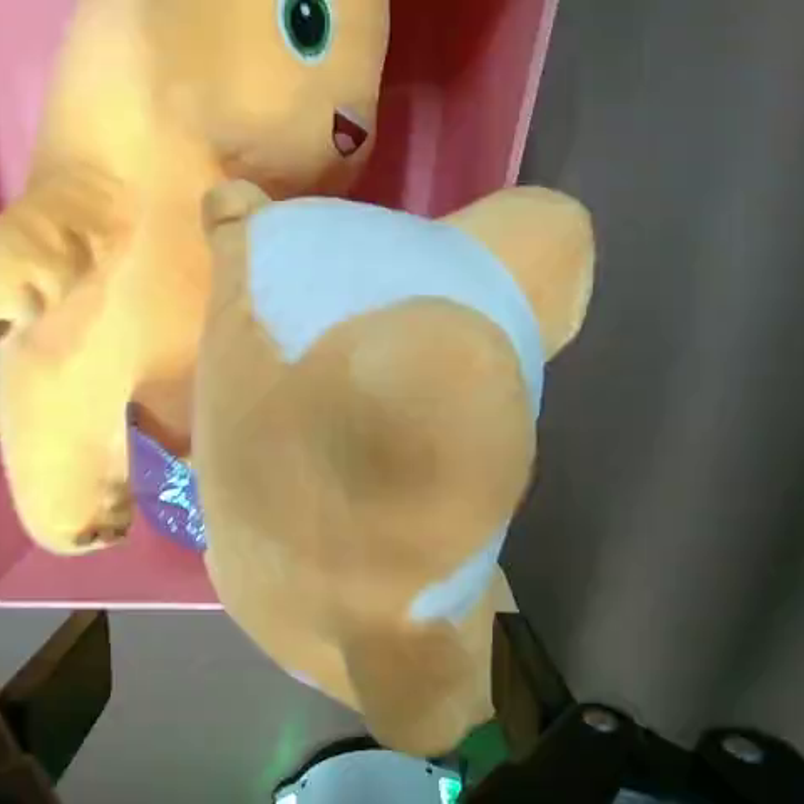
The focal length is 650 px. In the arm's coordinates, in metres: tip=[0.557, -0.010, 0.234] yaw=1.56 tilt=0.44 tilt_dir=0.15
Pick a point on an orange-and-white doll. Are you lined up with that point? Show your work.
Orange-and-white doll: pixel (371, 434)
Spot straight below the gripper: (305, 555)
Gap right in the image ~ 0.016 m
Gap up in the image ~ 0.043 m
Image right, in the arm's axes = (cos(yaw), sin(yaw)) = (cos(1.56), sin(1.56)) = (0.011, 1.000)
Image up, in the arm's axes = (-sin(yaw), cos(yaw)) = (-1.000, 0.011)
Move = gap right * image right + gap up * image up = 0.016 * (0.011, 1.000) + 0.043 * (-1.000, 0.011) = (-0.043, 0.016) m
New position = tip + move = (0.557, -0.010) + (-0.043, 0.016) = (0.514, 0.006) m
Distance to move = sqrt((-0.043)**2 + 0.016**2) = 0.046 m
Lined up (within 0.02 m)? 0.046 >= 0.02, so no
